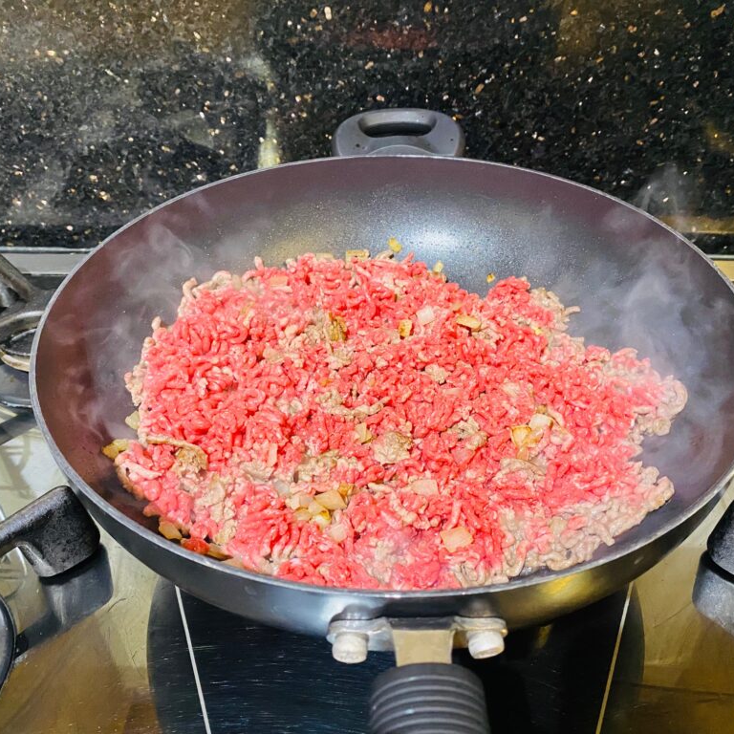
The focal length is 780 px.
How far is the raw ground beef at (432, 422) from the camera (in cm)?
34.2
